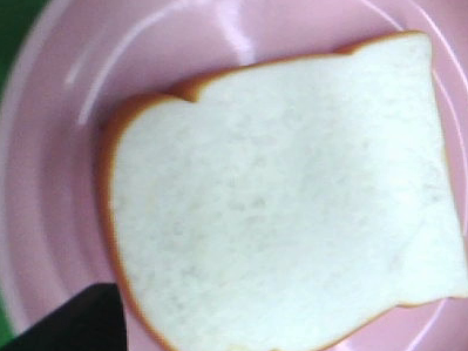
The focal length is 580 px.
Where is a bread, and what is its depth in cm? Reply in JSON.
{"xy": [279, 206], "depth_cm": 19.1}
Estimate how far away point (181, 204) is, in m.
0.178
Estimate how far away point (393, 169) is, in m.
0.213
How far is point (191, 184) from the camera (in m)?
0.180
